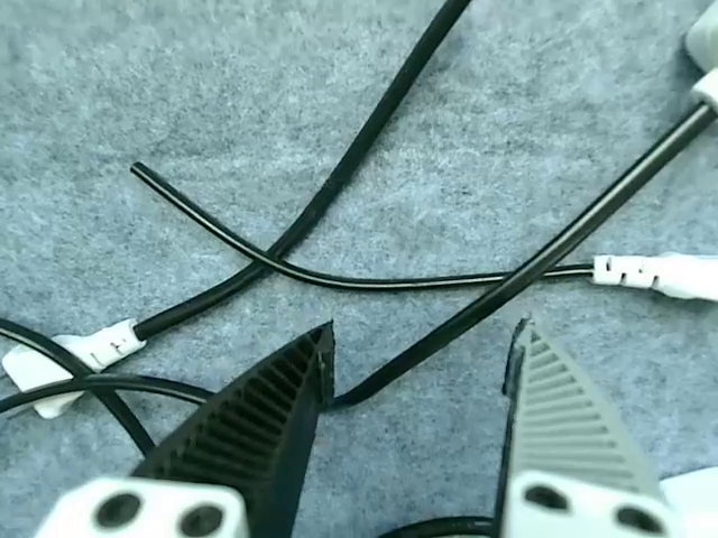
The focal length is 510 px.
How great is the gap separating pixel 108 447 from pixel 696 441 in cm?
18.7

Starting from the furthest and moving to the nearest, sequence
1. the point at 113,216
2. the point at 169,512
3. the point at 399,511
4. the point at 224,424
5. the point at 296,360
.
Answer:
1. the point at 399,511
2. the point at 113,216
3. the point at 296,360
4. the point at 224,424
5. the point at 169,512

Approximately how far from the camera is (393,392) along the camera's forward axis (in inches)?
6.10

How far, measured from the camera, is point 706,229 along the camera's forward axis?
0.133m

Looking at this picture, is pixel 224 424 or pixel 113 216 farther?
pixel 113 216

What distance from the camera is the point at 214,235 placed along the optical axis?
0.470ft

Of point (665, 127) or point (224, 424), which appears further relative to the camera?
point (665, 127)

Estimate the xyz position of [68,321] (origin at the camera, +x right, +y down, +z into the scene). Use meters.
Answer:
(-0.089, 0.016, 0.156)

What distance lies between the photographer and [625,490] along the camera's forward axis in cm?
7.7

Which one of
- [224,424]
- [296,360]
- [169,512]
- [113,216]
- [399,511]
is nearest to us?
[169,512]

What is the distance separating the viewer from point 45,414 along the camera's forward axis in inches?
5.96

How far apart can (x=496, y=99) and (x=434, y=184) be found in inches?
1.00

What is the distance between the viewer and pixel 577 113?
0.414 feet

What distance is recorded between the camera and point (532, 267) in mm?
129

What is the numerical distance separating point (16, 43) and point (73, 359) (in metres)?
0.086

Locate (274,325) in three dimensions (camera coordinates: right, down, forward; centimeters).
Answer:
(-2.5, 1.7, 15.1)

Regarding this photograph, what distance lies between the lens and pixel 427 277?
0.142m

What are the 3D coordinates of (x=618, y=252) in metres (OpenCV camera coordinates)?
(0.070, -0.005, 0.136)

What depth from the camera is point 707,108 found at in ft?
0.370

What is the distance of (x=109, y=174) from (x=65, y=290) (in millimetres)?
40

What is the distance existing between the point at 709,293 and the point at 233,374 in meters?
0.130

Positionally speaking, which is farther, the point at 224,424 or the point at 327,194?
the point at 327,194

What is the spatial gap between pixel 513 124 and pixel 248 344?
97 millimetres
